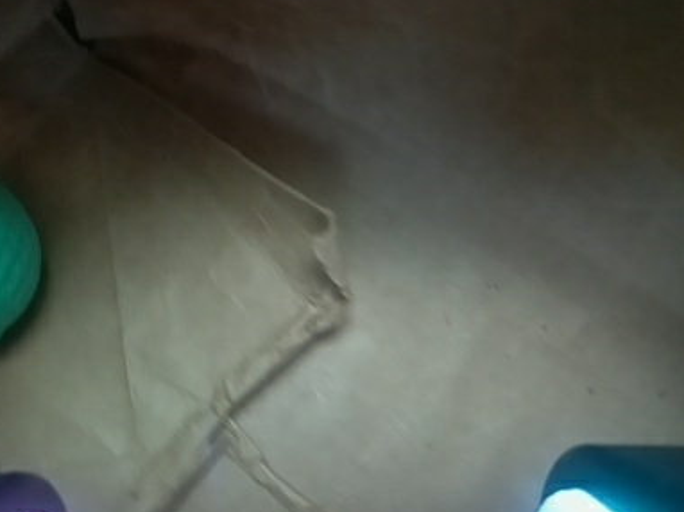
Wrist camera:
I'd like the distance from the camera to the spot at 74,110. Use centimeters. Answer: about 14.9 centimeters
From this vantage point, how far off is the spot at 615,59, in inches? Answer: about 4.3 inches
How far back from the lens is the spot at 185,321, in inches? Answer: about 5.3 inches
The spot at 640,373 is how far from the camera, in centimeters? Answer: about 13.9 centimeters
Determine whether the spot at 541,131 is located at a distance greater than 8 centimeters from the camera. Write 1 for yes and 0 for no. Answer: 1
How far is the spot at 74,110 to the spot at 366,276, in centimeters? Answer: about 8.7 centimeters
